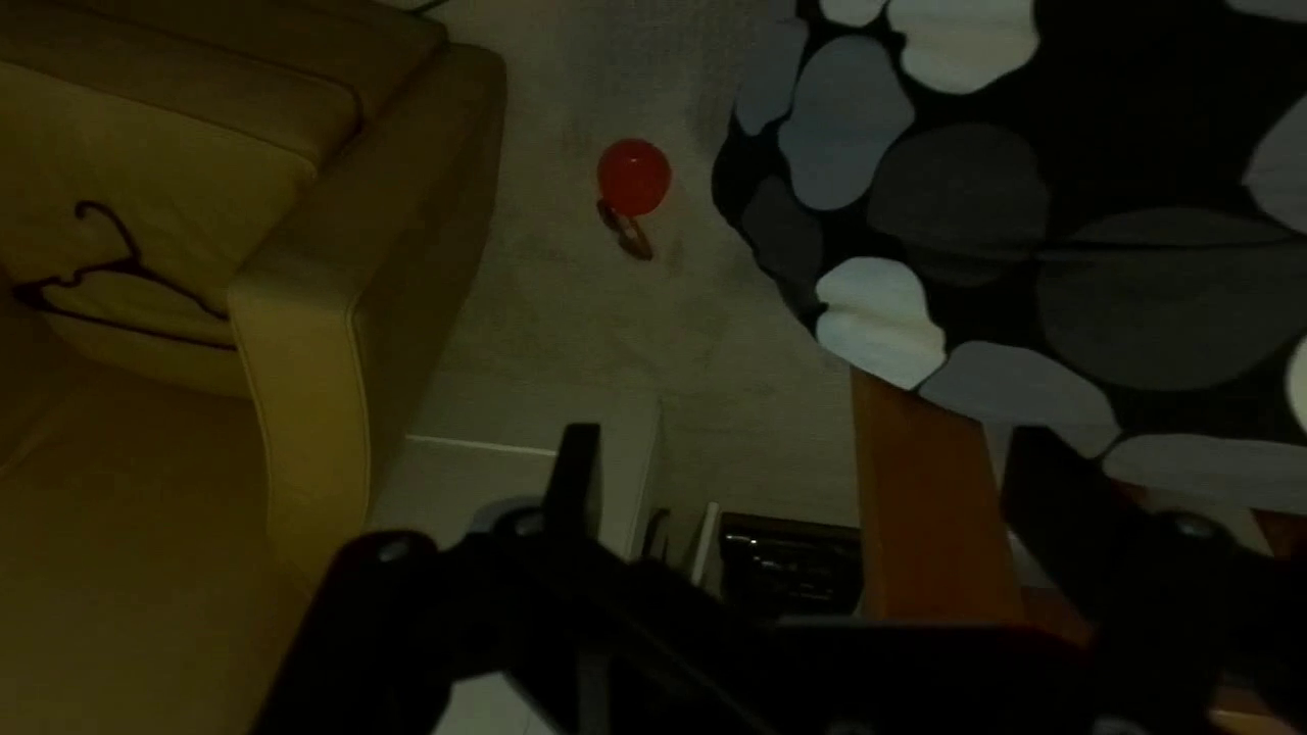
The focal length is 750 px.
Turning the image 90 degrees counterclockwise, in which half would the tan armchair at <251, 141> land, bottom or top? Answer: bottom
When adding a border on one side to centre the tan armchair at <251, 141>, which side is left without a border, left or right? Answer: right
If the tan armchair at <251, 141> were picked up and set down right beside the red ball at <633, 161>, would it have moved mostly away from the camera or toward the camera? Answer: away from the camera
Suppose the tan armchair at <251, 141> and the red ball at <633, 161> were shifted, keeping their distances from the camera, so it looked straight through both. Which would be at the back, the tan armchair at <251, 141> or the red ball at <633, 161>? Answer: the red ball
